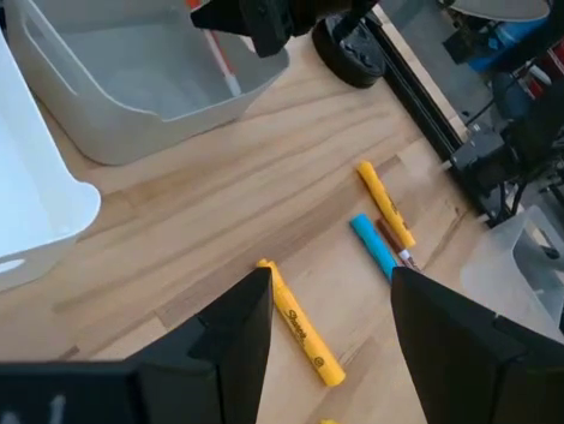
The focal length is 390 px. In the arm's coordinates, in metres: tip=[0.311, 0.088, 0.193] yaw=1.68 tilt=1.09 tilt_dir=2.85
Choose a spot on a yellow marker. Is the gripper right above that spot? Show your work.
Yellow marker: pixel (394, 216)
Spot straight below the gripper: (127, 396)
Gap right in the image ≈ 0.253 m
Gap up in the image ≈ 0.226 m
Image right, in the arm's axes = (cos(yaw), sin(yaw)) = (cos(1.68), sin(1.68)) = (-0.109, 0.994)
Image up, in the arm's axes = (-sin(yaw), cos(yaw)) = (-0.994, -0.109)
Move = gap right · image right + gap up · image up = 0.253 · (-0.109, 0.994) + 0.226 · (-0.994, -0.109) = (-0.252, 0.227) m
Target = tip + move = (0.311, 0.088) + (-0.252, 0.227) = (0.059, 0.315) m
Distance to move = √((-0.252)² + 0.227²) = 0.339 m
Lined up (within 0.02 m)? 0.339 ≥ 0.02, so no
